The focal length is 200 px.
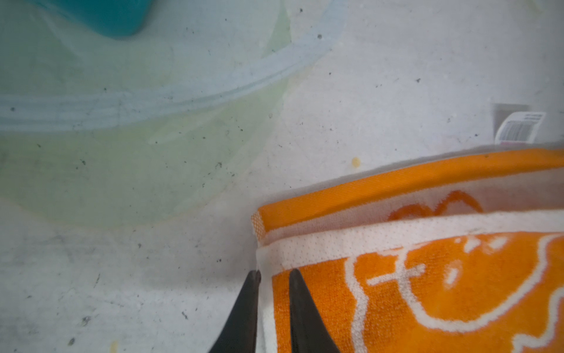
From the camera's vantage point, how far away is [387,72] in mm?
132

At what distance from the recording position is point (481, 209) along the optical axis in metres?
0.129

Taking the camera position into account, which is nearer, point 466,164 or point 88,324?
point 88,324

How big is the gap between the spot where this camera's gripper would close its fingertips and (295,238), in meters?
0.027

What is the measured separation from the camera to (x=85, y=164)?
10.9cm

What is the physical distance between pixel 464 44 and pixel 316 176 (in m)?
0.139

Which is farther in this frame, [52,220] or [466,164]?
[466,164]

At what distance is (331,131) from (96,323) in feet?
0.546

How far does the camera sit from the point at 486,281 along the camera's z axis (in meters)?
0.126

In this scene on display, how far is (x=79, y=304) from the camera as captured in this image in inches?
4.17

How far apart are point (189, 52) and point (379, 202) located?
144 mm

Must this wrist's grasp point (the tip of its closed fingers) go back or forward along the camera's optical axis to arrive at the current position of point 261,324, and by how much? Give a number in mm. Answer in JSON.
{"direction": "forward", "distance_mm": 21}

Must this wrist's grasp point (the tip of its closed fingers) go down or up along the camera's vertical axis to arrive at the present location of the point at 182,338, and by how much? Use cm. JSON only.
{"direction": "down", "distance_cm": 3.7}

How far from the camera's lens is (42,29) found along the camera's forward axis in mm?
108

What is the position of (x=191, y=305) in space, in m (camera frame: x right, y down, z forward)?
(-0.047, 0.072, 0.112)

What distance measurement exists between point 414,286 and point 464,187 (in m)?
0.069

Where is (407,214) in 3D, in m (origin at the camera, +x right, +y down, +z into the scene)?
(0.083, 0.026, 0.124)

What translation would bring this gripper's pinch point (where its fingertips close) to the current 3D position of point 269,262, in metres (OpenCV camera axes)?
(-0.002, -0.002, 0.017)

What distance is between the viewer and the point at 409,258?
12.1cm

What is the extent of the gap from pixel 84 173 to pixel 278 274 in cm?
11.9

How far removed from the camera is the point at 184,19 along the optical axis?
0.118 m

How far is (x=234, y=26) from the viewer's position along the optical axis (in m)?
0.121

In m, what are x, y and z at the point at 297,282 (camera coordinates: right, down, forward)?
(0.010, 0.044, 0.083)

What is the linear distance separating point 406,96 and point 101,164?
19.0 cm
